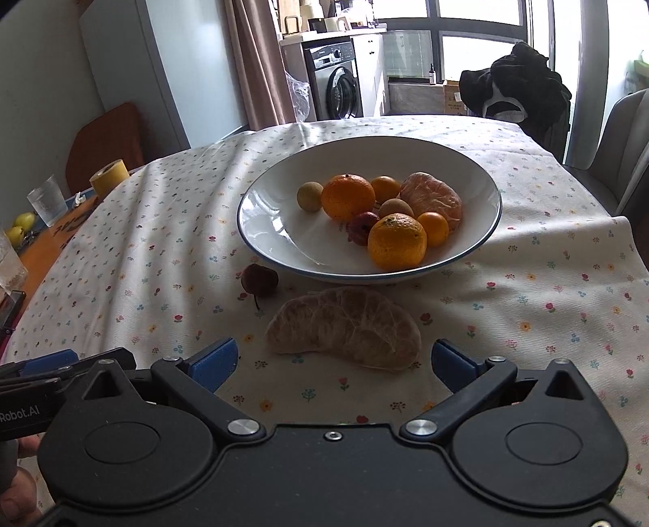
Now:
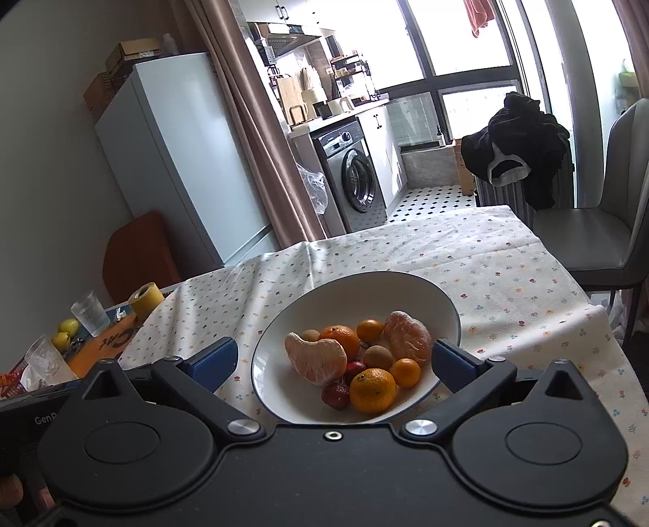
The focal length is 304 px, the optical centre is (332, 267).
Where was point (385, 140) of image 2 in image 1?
[376, 67]
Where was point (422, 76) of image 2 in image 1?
[426, 14]
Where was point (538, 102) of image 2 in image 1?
[545, 59]
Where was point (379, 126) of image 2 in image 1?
[372, 52]
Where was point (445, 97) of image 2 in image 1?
[445, 39]
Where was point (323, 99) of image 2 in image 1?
[320, 17]
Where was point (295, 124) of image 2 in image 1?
[288, 33]
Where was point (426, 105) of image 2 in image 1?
[423, 42]
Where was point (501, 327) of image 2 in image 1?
[527, 212]
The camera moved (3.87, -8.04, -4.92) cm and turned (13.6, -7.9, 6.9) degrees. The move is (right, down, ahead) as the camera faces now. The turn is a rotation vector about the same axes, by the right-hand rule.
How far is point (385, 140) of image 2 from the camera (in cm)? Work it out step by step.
Same point in image 1: (376, 67)
Lens distortion: too large to triangulate
Estimated depth: about 242.6 cm
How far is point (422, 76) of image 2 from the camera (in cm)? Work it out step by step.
Same point in image 1: (426, 14)
Lens distortion: too large to triangulate
Estimated depth: about 225.6 cm
